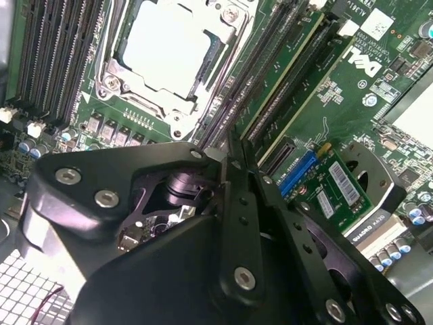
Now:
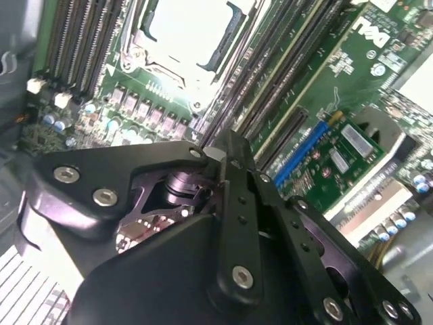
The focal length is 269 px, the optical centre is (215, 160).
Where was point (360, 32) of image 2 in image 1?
[350, 60]
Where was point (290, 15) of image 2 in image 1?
[273, 43]
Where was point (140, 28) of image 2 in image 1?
[113, 57]
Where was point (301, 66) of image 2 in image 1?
[286, 95]
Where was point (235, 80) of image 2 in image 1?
[217, 109]
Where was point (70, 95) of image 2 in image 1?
[43, 125]
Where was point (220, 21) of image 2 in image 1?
[198, 49]
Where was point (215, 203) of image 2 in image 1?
on the gripper
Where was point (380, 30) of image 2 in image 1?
[371, 59]
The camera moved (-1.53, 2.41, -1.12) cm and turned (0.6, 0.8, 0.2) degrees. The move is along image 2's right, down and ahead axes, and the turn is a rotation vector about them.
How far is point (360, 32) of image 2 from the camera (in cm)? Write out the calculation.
In image 1: (350, 60)
Lens distortion: small
Corrected for the turn = (350, 60) rotated by (-0.6, -0.8, -0.2) degrees = (344, 63)
Parallax in y = 63 - 32 = 31 px
Pixels from centre = 63 - 160 = -97 px
Depth = (focal length * move down - pixels from centre * move ahead) / parallax = (269 * 2.41 - (-97) * (-1.12)) / 31 = (648.29 - 108.64) / 31 = 539.65 / 31 = 17.4 cm
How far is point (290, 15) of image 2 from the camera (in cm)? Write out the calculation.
In image 1: (273, 43)
Lens distortion: small
Corrected for the turn = (273, 43) rotated by (-0.6, -0.8, -0.2) degrees = (268, 46)
Parallax in y = 46 - 15 = 31 px
Pixels from centre = 46 - 160 = -114 px
Depth = (focal length * move down - pixels from centre * move ahead) / parallax = (269 * 2.41 - (-114) * (-1.12)) / 31 = (648.29 - 127.68) / 31 = 520.61 / 31 = 16.8 cm
